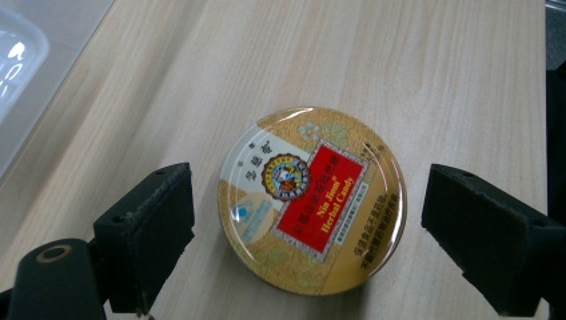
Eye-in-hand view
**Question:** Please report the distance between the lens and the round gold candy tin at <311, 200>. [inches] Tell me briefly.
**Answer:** The distance between the lens and the round gold candy tin at <311, 200> is 4.1 inches.

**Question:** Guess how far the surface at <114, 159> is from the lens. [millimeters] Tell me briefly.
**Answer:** Along the camera's viewing axis, the surface at <114, 159> is 131 millimeters out.

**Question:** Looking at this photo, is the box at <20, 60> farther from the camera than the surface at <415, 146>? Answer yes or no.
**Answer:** No

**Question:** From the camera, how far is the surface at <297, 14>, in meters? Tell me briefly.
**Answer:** Measured from the camera, the surface at <297, 14> is 0.162 meters away.

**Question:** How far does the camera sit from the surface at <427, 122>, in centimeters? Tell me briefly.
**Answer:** Looking through the camera, the surface at <427, 122> is about 14.5 centimeters away.

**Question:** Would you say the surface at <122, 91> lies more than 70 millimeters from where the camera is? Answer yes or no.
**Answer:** Yes

